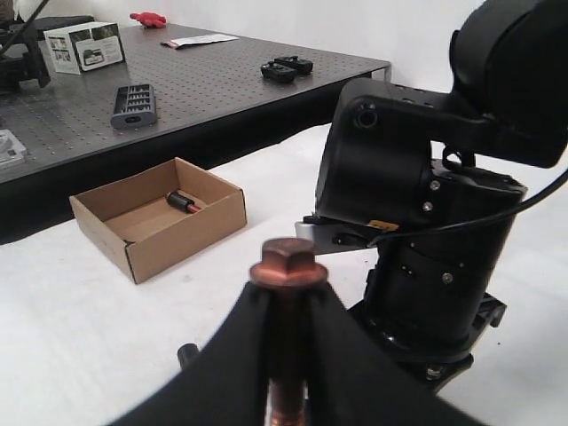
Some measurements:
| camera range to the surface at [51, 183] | 58.2 centimeters |
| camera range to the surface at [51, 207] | 58.9 centimeters |
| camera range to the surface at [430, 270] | 23.7 centimeters |
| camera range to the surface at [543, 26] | 18.9 centimeters |
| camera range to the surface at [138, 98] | 74.9 centimeters |
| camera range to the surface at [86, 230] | 51.4 centimeters |
